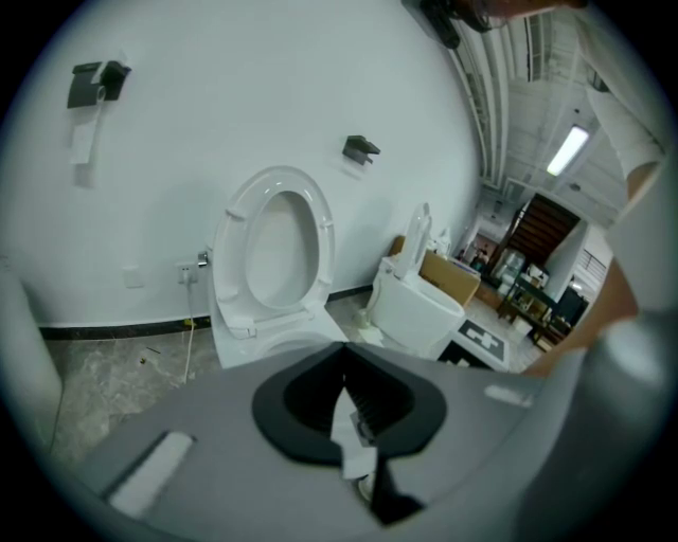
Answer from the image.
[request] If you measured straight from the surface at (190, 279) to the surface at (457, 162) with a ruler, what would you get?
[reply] My estimate is 293.6 cm.
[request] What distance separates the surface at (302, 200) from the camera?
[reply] Maybe 41.0 cm.
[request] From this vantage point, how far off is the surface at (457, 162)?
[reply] Its depth is about 165.3 cm.
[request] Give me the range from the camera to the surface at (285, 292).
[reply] Estimated at 49.3 cm.
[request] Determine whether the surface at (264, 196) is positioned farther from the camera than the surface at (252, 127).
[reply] no
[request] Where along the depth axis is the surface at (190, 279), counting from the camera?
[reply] Approximately 54.9 cm.
